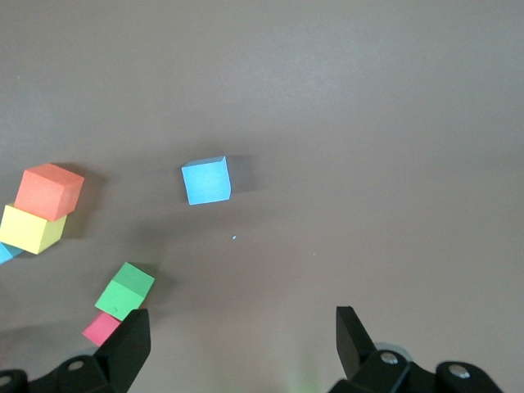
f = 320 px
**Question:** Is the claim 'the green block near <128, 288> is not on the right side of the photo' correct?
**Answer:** yes

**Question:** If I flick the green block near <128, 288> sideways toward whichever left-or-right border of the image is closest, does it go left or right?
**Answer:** left

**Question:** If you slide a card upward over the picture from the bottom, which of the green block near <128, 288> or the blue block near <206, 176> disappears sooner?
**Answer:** the green block

